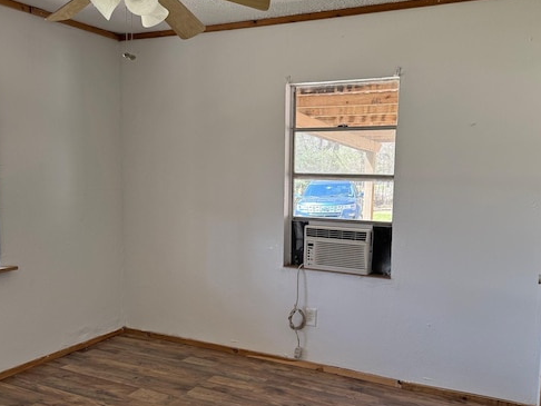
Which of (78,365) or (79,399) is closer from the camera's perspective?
(79,399)

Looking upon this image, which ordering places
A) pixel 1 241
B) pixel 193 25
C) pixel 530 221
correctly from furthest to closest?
pixel 1 241, pixel 530 221, pixel 193 25

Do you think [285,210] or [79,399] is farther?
[285,210]

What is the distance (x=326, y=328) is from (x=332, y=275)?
0.38 m

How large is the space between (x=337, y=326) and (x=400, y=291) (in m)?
0.52

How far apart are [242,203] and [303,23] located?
1.32 meters

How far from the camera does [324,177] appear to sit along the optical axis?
3453 mm

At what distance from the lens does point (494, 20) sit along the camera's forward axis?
285cm

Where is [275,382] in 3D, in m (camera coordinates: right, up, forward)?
(0.03, -1.20, 3.25)

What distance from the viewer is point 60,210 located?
367 centimetres

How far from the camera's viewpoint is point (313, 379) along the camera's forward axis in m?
3.29

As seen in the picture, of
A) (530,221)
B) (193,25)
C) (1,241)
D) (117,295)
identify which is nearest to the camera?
(193,25)

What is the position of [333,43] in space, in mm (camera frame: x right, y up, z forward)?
(418, 1051, 3304)

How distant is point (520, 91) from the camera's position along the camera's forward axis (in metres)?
2.80

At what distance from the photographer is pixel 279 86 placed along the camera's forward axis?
3493 millimetres

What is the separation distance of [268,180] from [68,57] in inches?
67.2

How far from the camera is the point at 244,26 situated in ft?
11.8

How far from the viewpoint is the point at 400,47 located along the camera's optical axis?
311cm

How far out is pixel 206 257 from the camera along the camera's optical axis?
3.84 m

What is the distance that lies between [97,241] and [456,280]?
271 cm

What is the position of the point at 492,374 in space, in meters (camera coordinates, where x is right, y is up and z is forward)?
(1.36, -1.05, 2.92)

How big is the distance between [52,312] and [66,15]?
223cm
